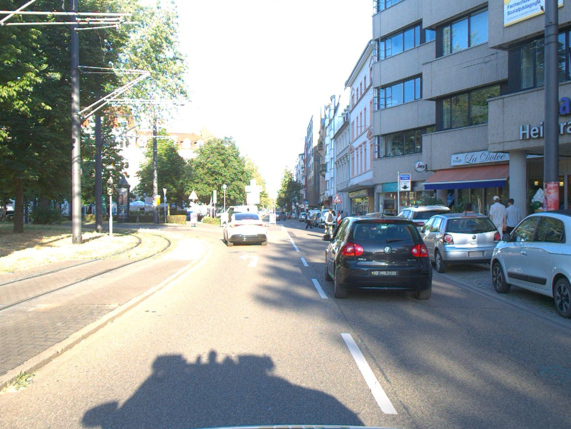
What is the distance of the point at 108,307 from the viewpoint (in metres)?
9.02

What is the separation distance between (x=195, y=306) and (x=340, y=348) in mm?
3587

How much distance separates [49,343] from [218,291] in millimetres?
4990

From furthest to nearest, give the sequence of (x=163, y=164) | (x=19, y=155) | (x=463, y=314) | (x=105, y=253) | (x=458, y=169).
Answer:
(x=163, y=164) > (x=458, y=169) > (x=19, y=155) > (x=105, y=253) > (x=463, y=314)

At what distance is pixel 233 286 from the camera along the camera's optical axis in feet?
39.6

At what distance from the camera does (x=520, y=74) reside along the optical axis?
73.1 ft

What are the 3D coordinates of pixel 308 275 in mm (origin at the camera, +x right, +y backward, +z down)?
(541, -13885, 1403)

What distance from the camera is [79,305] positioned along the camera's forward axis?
9.25 meters

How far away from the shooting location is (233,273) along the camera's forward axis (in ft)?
48.2

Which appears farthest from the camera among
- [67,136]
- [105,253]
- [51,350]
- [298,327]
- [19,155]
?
[67,136]

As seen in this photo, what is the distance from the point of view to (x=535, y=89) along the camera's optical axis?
21088 millimetres

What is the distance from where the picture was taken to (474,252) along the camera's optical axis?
48.5 feet

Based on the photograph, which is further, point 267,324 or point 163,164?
point 163,164

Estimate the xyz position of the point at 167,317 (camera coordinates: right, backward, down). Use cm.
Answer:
(-173, -842, 144)

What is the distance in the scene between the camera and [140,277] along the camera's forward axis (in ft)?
43.2

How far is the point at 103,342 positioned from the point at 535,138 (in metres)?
18.6

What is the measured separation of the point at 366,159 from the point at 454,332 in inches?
1923

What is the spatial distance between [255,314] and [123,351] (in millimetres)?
2708

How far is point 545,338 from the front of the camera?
736cm

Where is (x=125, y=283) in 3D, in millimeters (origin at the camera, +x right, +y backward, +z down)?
(-3352, -12034, 1380)

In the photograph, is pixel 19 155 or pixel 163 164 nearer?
pixel 19 155

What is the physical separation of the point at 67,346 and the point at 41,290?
16.3 ft

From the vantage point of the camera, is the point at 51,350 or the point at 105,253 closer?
the point at 51,350
